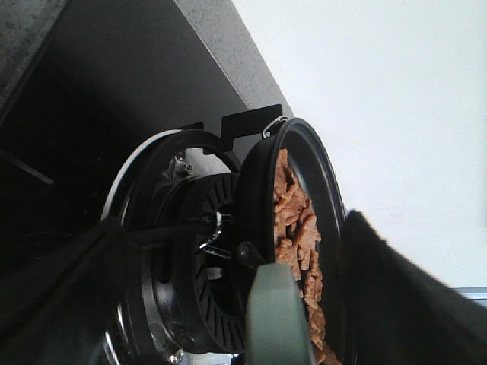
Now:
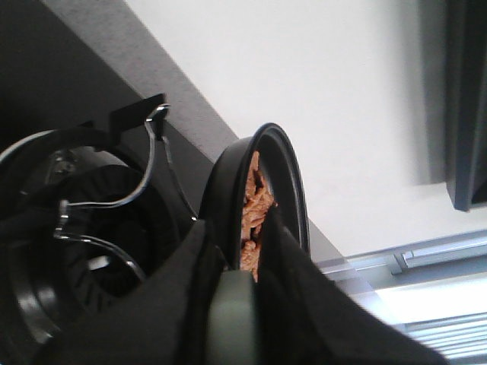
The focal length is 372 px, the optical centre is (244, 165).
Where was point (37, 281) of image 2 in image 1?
[162, 287]
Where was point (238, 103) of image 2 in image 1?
[322, 117]
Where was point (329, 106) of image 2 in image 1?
[420, 130]
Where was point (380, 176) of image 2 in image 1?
[455, 210]
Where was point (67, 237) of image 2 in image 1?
[202, 247]
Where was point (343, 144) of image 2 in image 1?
[424, 171]
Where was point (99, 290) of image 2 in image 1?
[214, 304]
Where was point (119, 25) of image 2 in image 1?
[228, 28]
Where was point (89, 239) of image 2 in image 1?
[210, 249]
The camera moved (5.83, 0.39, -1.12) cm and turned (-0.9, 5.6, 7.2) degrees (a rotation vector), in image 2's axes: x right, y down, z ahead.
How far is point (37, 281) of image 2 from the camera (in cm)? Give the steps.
Match in image 1: (162, 287)
Lens distortion: small
Without the rotation = (162, 287) rotated by (0.9, -5.6, -7.2) degrees = (140, 295)
Parallax in x = 140 - 37 = 103 px
Pixels from centre = 140 - 244 = -104 px
Depth = (focal length * move right - pixels from centre * move ahead) / parallax = (372 * 5.83 - (-104) * (-1.12)) / 103 = (2168.76 - 116.48) / 103 = 2052.28 / 103 = 19.9 cm
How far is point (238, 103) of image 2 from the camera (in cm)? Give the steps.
Match in image 1: (322, 117)
Lens distortion: small
Without the rotation = (322, 117) rotated by (0.9, -5.6, -7.2) degrees = (278, 105)
Parallax in x = 278 - 238 = 40 px
Pixels from centre = 278 - 244 = 34 px
Depth = (focal length * move right - pixels from centre * move ahead) / parallax = (372 * 5.83 - 34 * (-1.12)) / 40 = (2168.76 - (-38.08)) / 40 = 2206.84 / 40 = 55.2 cm
